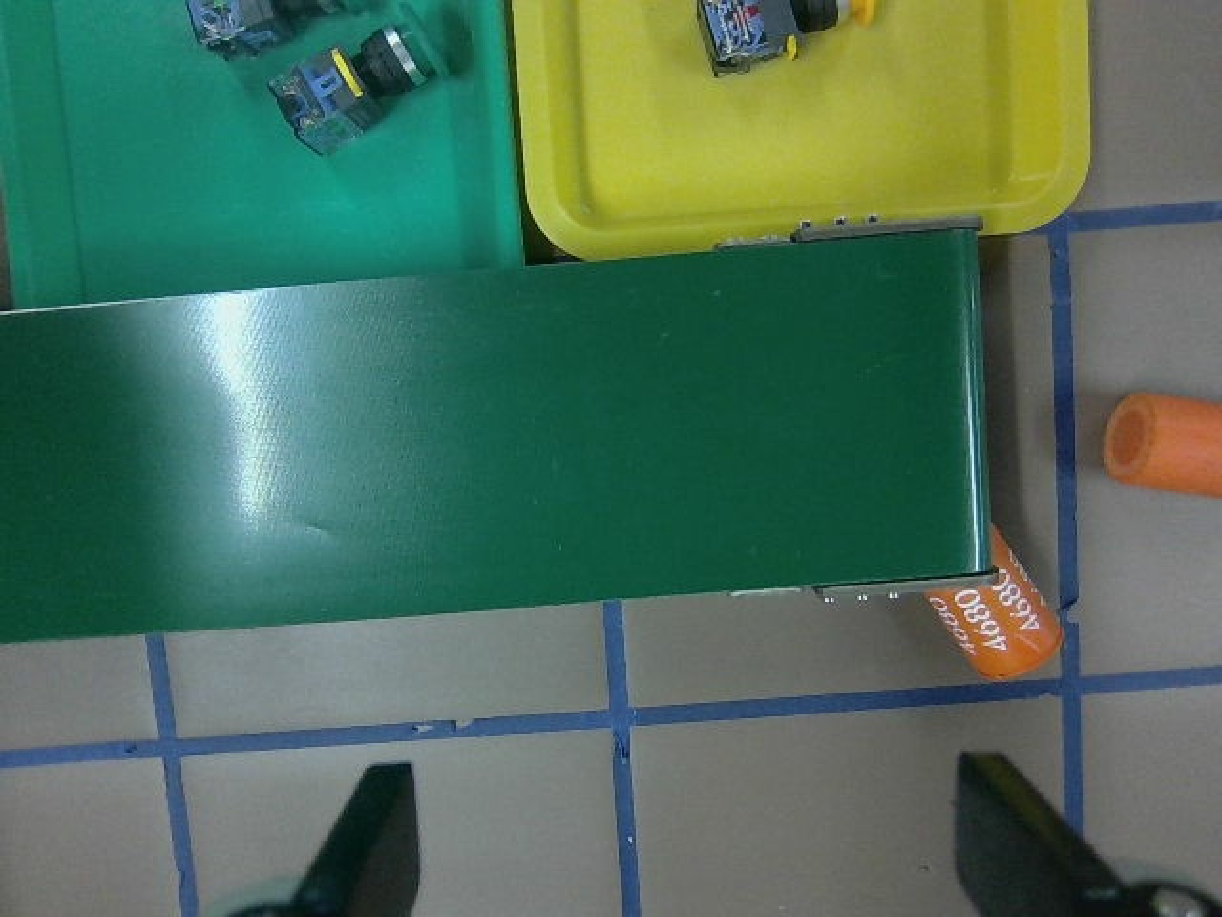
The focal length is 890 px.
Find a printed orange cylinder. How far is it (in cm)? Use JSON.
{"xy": [1003, 625], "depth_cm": 41.5}
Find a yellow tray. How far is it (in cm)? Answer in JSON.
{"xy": [944, 109], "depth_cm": 43.7}
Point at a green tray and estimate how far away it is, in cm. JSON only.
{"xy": [159, 180], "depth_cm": 44.9}
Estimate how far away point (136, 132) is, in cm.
44.7
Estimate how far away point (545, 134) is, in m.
0.414
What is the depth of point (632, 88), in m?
0.440
